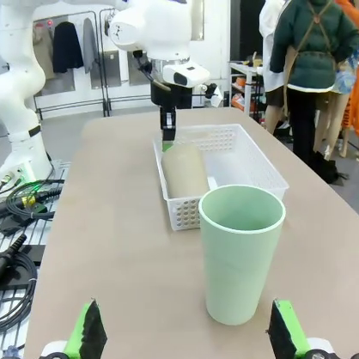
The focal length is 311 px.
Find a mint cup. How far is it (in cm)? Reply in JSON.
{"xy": [239, 253], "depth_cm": 28.9}
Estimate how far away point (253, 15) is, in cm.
351.4
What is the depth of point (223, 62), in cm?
383.9
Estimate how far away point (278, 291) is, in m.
0.418
